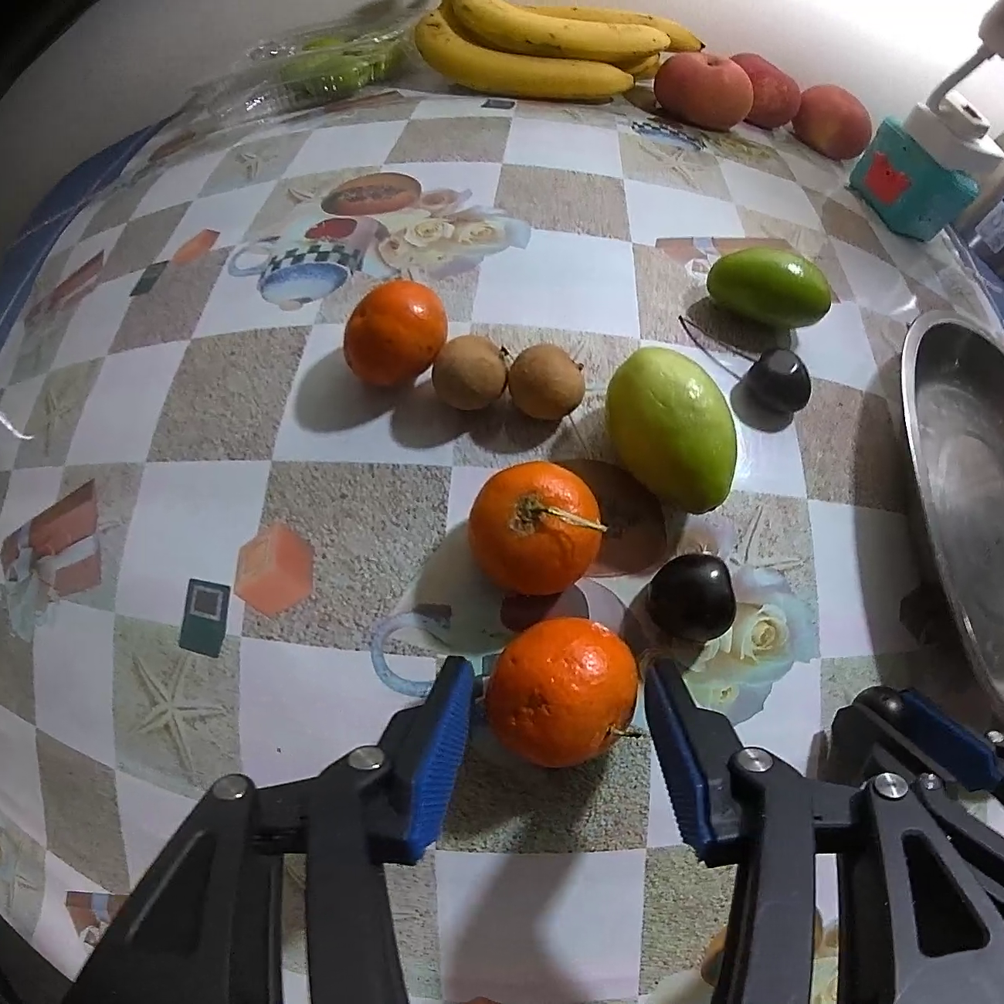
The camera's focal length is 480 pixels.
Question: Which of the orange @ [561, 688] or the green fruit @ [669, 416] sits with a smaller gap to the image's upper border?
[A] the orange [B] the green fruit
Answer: [B] the green fruit

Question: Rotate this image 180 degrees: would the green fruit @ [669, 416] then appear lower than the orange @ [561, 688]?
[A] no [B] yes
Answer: [B] yes

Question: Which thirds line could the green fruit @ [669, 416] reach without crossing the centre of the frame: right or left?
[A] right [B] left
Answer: [A] right

